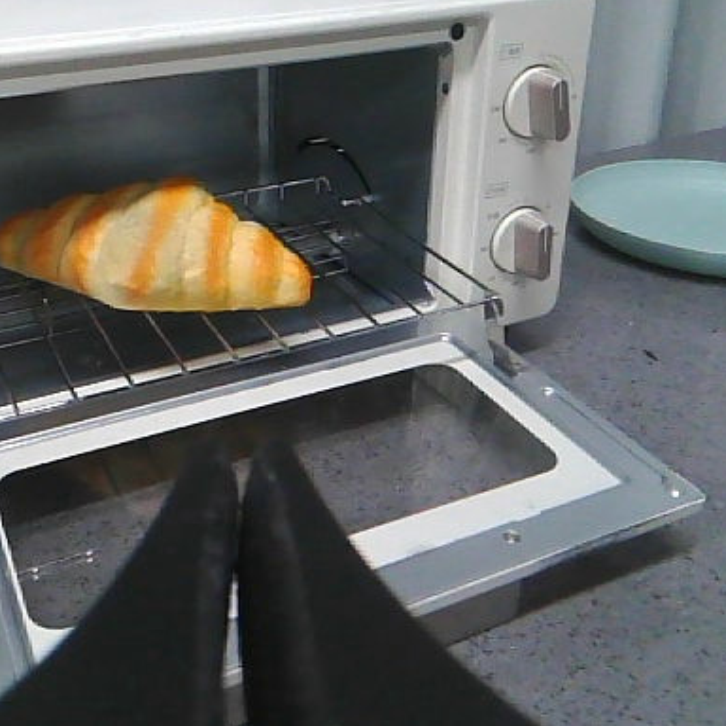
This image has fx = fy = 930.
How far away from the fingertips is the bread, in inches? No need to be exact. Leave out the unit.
12
